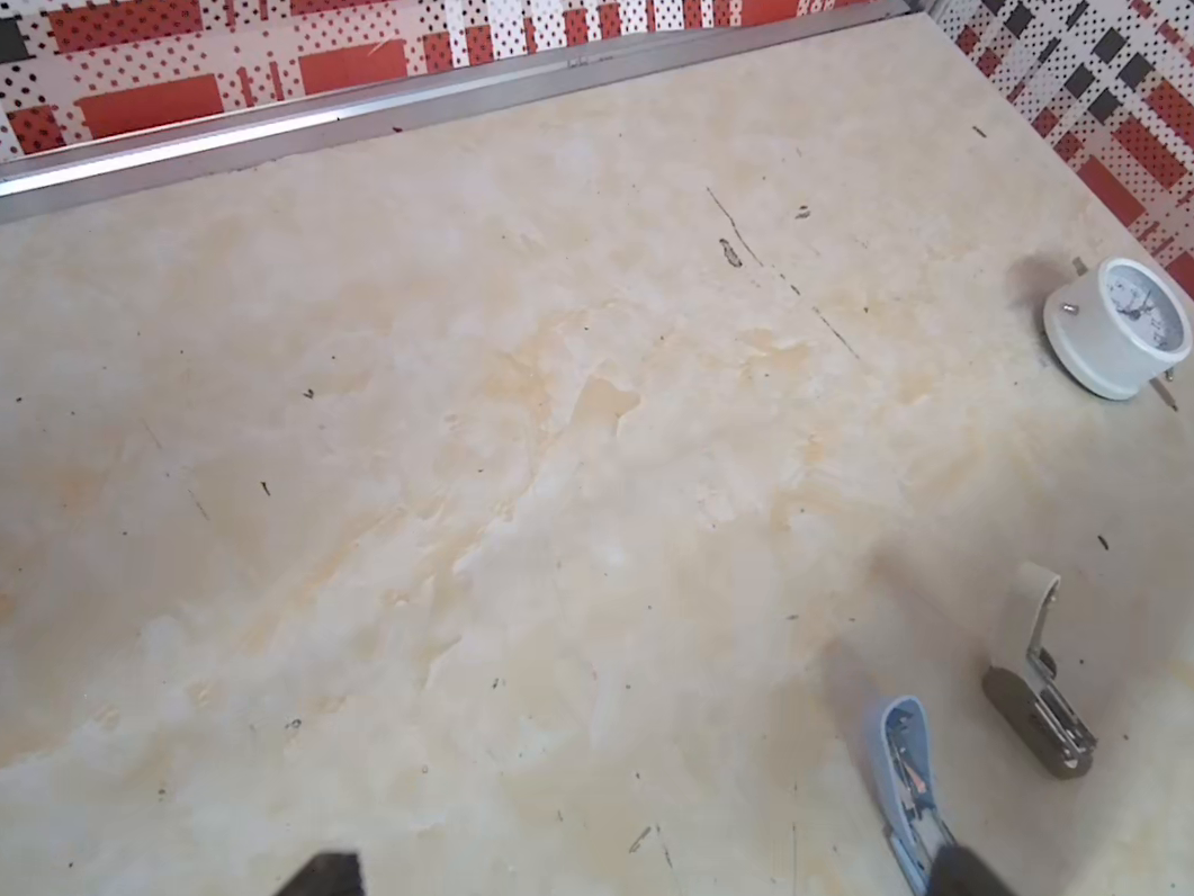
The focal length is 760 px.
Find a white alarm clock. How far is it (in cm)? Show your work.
Pixel: (1116, 322)
Edge pixels: (1081, 274), (1153, 377)
Size in the image = sqrt((1153 - 1081)**2 + (377 - 274)**2) = 126 px
True size ~ 7.9 cm
Distance from the camera = focal length * true size / size in the image = 760 * 7.9 / 126 = 47.7 cm
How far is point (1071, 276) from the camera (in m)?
0.587
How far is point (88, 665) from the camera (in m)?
0.282
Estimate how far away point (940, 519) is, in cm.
43.9
